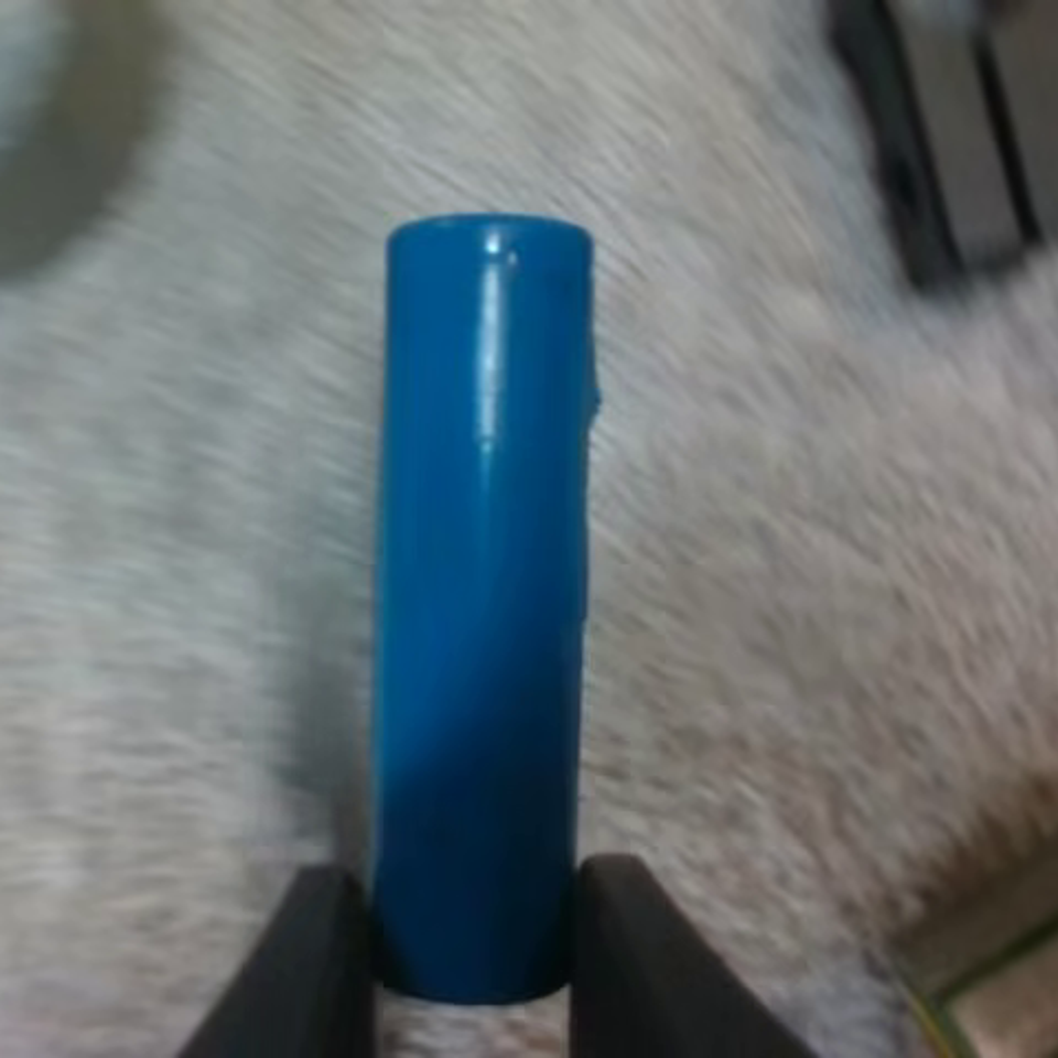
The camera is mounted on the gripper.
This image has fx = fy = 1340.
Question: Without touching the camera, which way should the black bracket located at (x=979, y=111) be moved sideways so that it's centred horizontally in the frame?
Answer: Left.

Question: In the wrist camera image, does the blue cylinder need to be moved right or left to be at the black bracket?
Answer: Right.

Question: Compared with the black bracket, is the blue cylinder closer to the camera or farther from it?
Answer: Closer.

